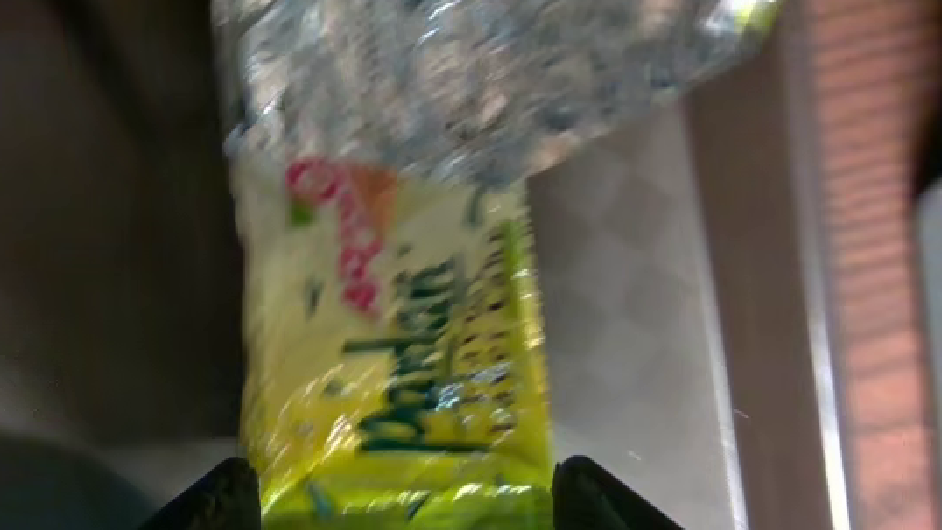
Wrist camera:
[request] How far in front of the tool tip does the crinkled yellow-green wrapper located at (394, 415) sit along the approach axis, ignoring sideways offset?
[reply] 6 millimetres
[request] Give me the in-plane correction for aiming the gripper at the crinkled yellow-green wrapper located at (394, 415).
[reply] left 0 millimetres and up 10 millimetres
